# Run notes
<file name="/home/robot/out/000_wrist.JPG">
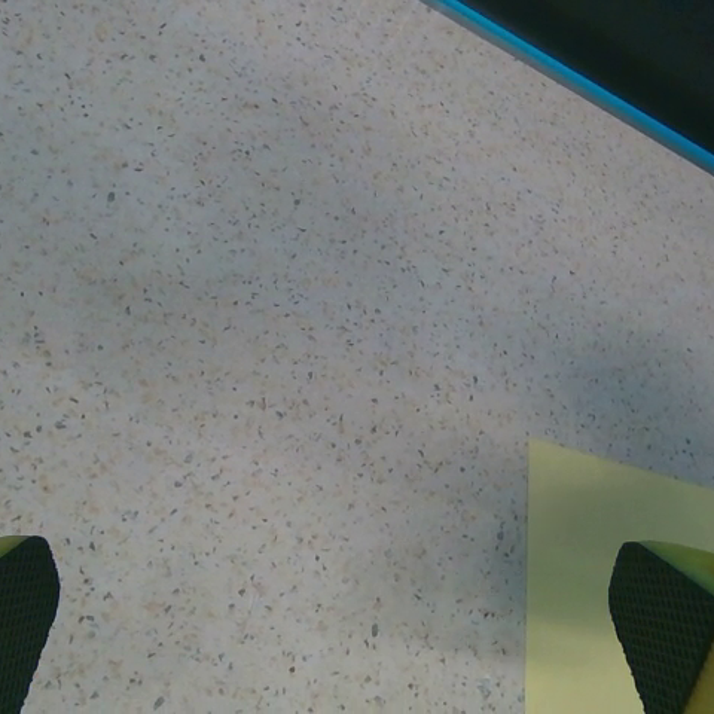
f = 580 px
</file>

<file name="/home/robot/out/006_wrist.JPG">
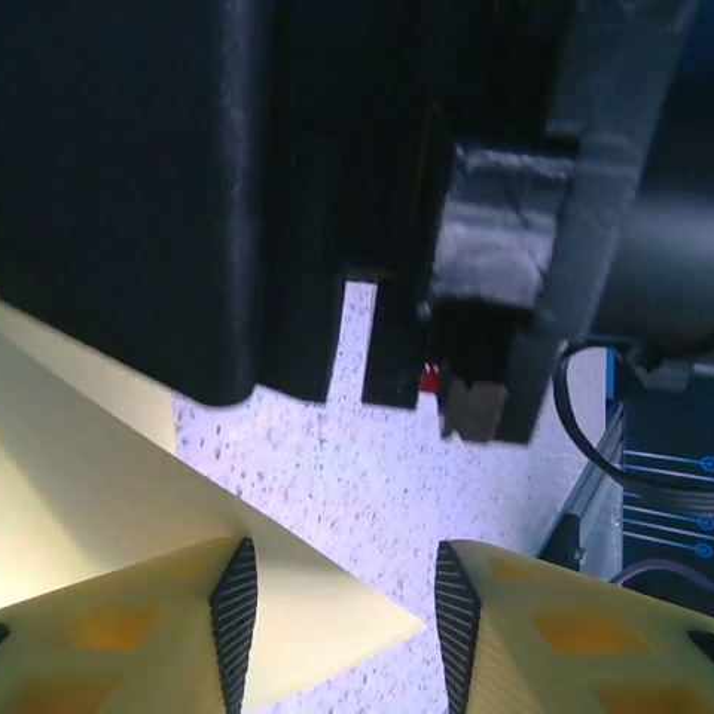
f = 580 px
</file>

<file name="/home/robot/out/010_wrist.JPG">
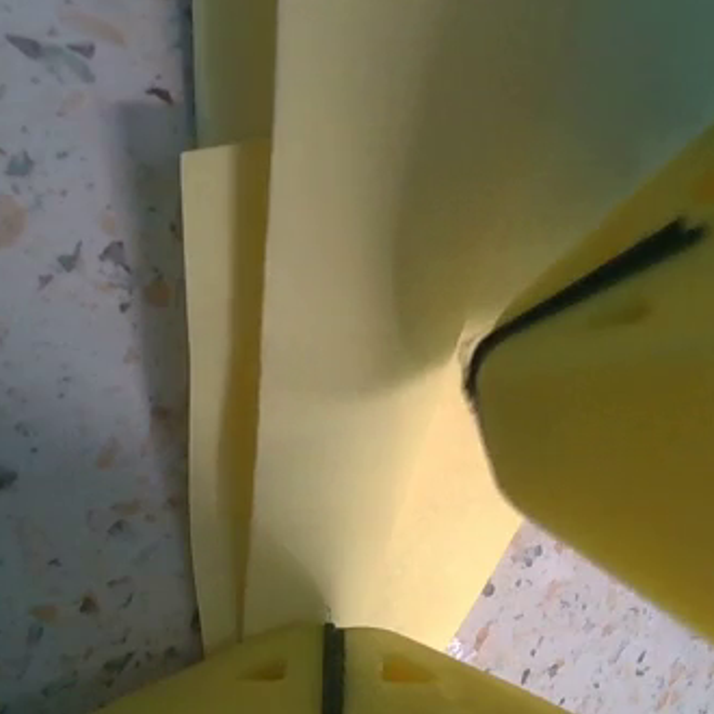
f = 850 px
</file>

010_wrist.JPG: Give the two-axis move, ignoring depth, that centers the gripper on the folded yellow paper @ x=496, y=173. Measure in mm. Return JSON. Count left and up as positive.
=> {"left_mm": -18, "up_mm": 49}
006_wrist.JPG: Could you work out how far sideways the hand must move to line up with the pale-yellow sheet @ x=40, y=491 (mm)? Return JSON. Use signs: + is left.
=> {"left_mm": 67}
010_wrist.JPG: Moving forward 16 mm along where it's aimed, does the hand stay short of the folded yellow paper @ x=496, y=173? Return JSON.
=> {"estimate": true}
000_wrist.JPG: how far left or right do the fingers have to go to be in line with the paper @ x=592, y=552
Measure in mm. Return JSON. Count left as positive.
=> {"left_mm": -145}
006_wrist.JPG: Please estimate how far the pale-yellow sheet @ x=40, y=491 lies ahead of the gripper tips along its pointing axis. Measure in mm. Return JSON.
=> {"estimate_mm": 30}
